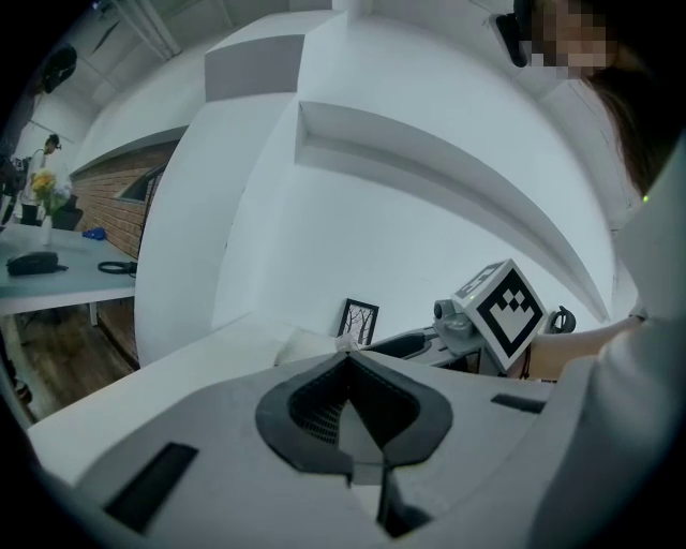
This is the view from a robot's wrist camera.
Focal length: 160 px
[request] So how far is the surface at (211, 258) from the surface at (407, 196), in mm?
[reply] 637 mm
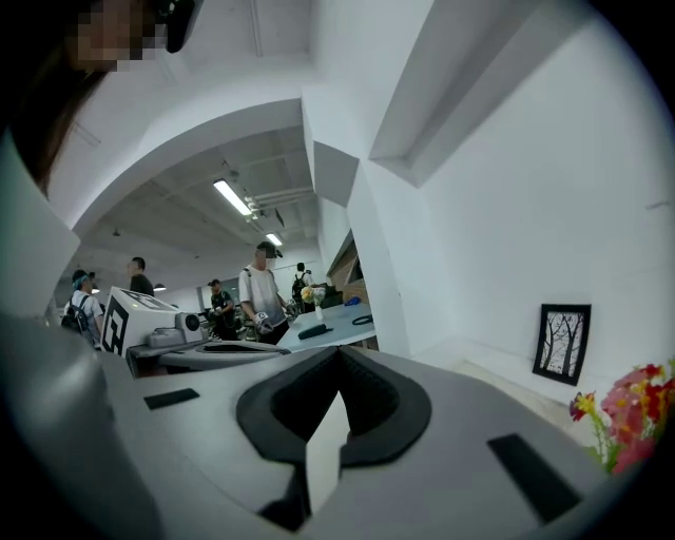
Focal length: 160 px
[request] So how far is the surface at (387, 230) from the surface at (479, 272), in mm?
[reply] 304 mm
